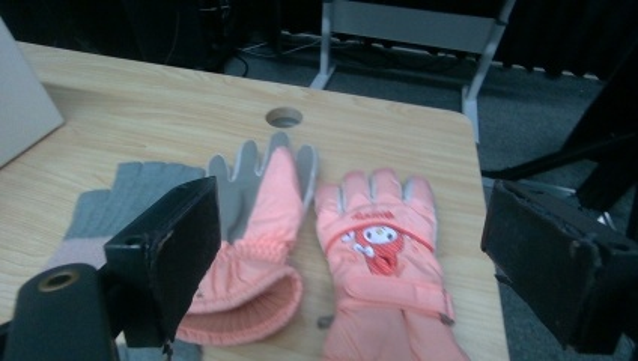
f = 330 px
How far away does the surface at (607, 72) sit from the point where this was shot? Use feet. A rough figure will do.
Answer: roughly 6 feet
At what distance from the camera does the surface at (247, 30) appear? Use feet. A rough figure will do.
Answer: roughly 7 feet
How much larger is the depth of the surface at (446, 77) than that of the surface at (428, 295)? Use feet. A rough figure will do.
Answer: roughly 5 feet
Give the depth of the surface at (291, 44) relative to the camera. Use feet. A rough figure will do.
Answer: roughly 7 feet
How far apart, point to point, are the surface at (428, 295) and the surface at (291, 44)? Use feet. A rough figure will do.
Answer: roughly 7 feet
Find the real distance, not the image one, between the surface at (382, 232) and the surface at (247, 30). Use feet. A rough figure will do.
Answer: roughly 7 feet
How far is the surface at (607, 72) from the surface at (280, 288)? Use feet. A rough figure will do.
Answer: roughly 8 feet
